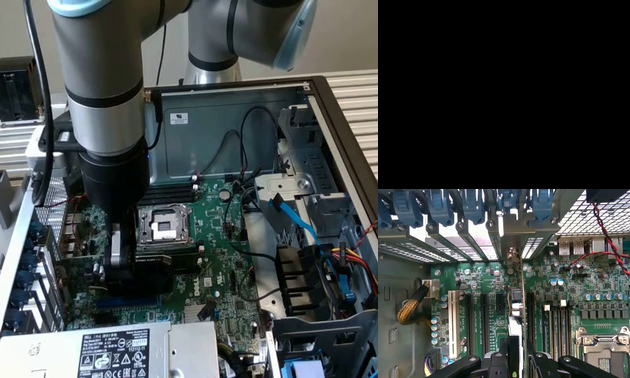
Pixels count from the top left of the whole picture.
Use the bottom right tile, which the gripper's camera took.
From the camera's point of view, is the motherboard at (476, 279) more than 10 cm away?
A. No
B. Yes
B
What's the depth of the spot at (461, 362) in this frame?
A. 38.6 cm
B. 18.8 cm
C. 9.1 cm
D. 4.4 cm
C
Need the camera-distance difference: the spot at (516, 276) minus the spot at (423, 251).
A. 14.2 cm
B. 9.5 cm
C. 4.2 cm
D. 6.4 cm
D
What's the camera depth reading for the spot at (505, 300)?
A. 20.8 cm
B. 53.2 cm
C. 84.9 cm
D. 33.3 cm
A
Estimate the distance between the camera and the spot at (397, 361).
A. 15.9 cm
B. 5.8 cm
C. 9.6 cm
A
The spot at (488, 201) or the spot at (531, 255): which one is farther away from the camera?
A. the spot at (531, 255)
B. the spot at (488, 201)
A
